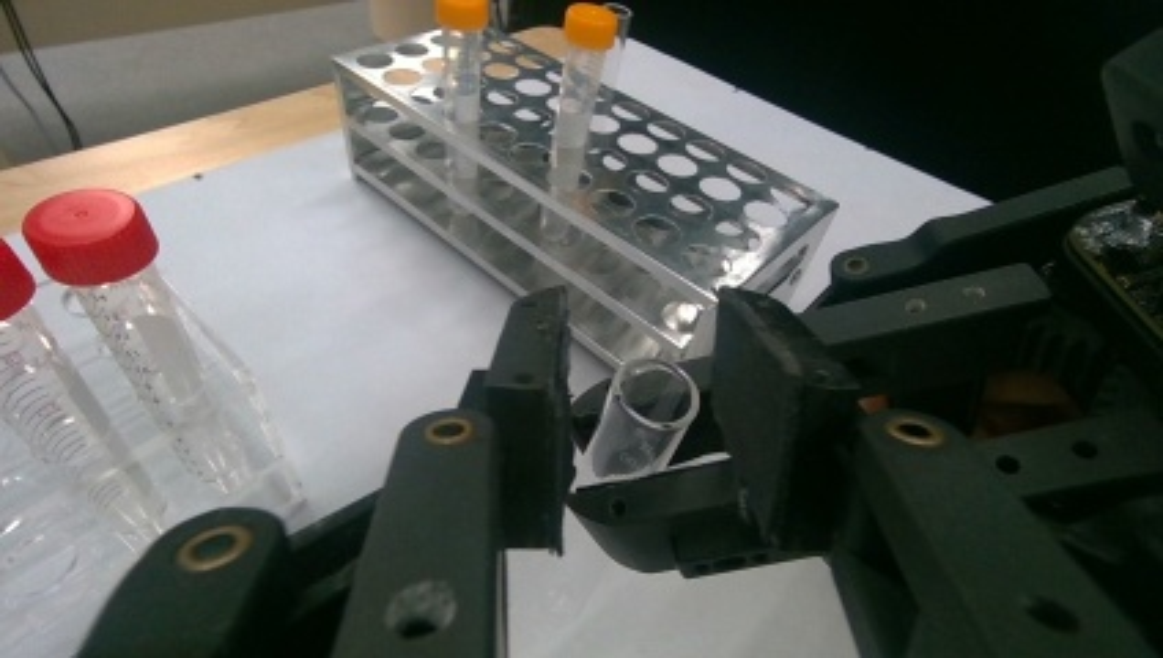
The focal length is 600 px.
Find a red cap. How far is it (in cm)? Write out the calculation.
Location: (91, 237)
Edge pixels: (75, 192), (105, 283)
Size in the image = √((105 - 75)² + (283 - 192)²) = 96 px
Real size ≈ 2.1 cm
Distance from the camera = focal length · real size / size in the image = 600 · 2.1 / 96 = 13.1 cm
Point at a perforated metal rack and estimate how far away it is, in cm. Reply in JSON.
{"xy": [695, 223], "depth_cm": 23.9}
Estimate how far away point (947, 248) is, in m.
0.120
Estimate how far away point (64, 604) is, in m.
0.169
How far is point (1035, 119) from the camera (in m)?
0.811
